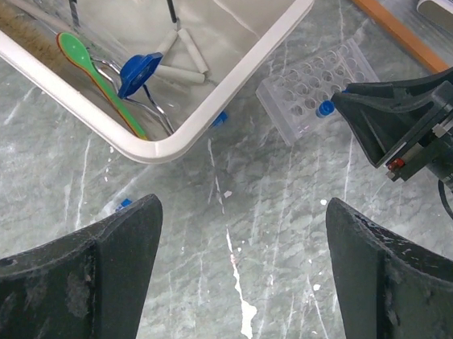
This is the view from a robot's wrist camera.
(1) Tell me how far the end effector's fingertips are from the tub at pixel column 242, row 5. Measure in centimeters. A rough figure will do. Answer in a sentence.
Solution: The distance from the fingertips to the tub is 28 centimetres.
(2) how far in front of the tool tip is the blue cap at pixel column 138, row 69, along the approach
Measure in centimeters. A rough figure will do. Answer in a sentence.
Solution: To be level with the blue cap at pixel column 138, row 69, the gripper must still advance 18 centimetres.
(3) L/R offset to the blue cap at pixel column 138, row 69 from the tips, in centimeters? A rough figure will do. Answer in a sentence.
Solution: Compared with the fingertips, the blue cap at pixel column 138, row 69 sits off to the side by 10 centimetres to the left.
